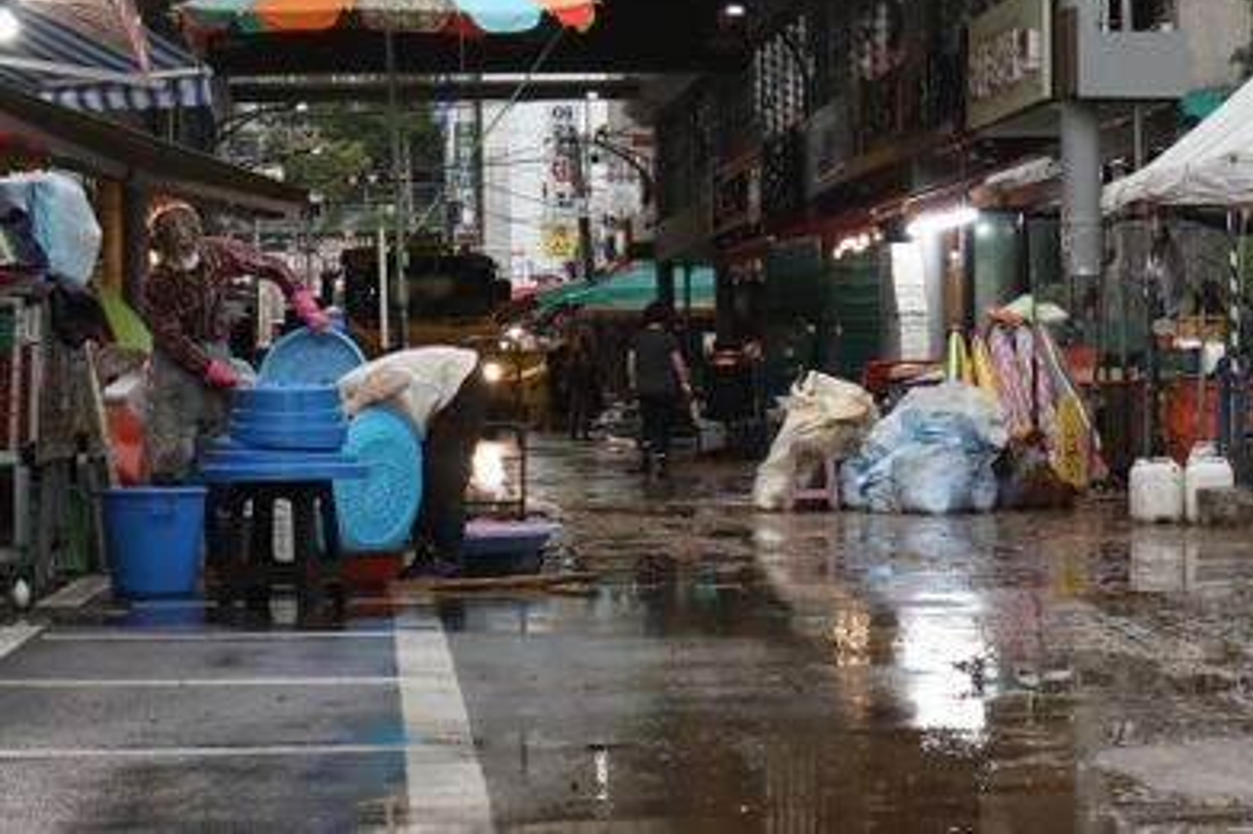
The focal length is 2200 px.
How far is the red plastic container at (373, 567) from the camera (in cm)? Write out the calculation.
Edge pixels: (342, 568), (403, 564)
Real size ~ 30.5 cm
Apparent size = sqrt((403 - 342)**2 + (568 - 564)**2) = 61 px
Distance from the camera = focal length * real size / apparent size = 2200 * 30.5 / 61 = 1100.0 cm
